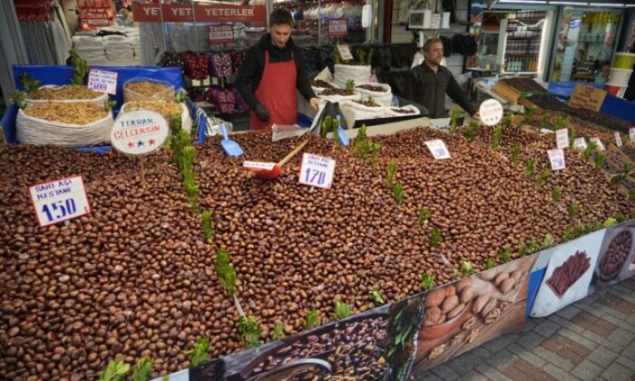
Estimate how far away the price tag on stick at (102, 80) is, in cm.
335.7
